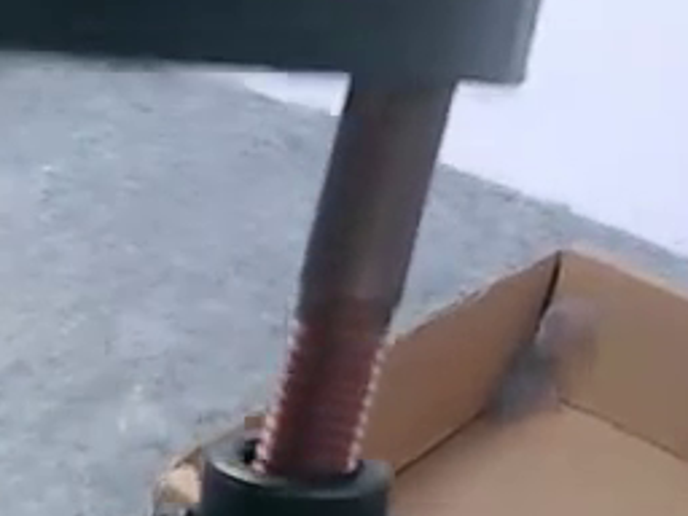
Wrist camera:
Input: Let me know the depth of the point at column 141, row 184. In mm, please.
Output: 398 millimetres
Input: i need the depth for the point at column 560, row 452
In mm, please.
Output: 290 millimetres
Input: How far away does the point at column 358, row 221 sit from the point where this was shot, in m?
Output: 0.109 metres
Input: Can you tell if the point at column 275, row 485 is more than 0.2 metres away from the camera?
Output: no
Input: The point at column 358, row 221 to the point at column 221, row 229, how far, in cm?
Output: 27.0 centimetres
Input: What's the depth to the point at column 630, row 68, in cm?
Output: 42.0 centimetres
